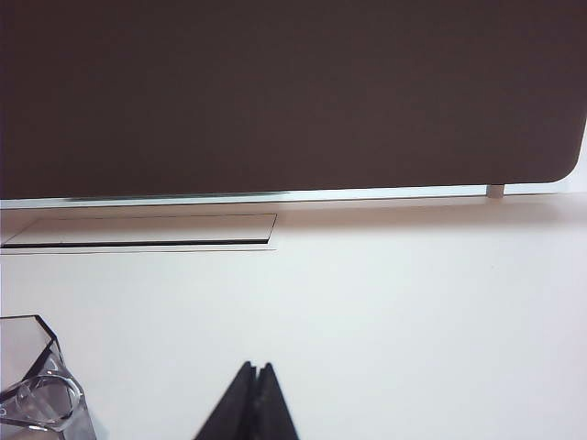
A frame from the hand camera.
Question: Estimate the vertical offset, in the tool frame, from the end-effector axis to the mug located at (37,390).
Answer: 9 centimetres down.

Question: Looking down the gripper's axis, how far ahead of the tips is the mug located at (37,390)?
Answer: 6 centimetres.

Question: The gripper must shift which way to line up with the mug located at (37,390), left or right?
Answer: Left.

